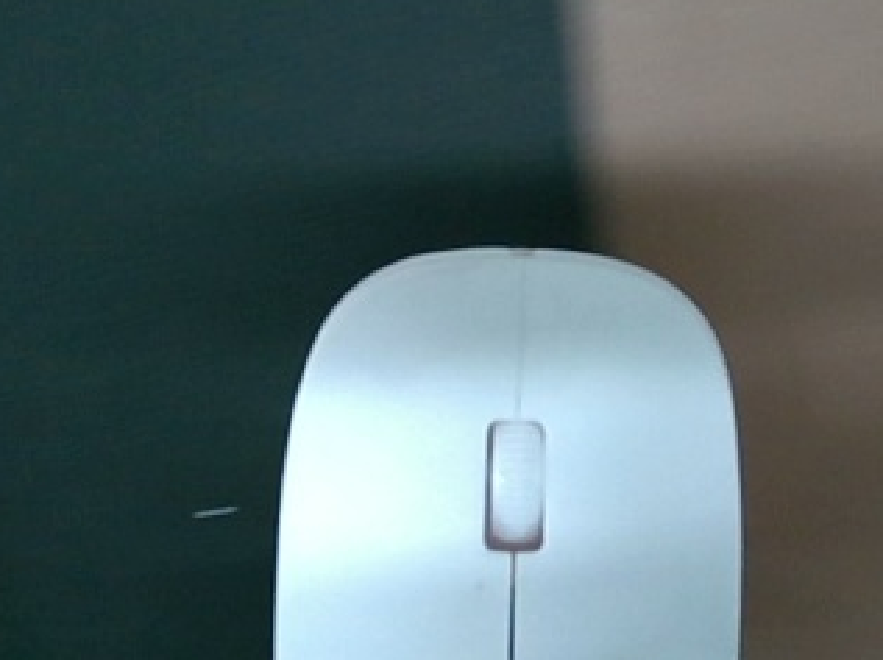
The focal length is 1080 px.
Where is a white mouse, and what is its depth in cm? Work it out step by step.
Pixel: (505, 575)
Opposite edges: (277, 609), (739, 609)
Size in pixels = 739 - 277 = 462 px
True size ≈ 5.6 cm
Depth = focal length × true size / size in pixels = 1080 × 5.6 / 462 = 13.1 cm
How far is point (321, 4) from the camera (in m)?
0.183
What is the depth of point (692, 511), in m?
0.132
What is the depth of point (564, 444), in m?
0.132
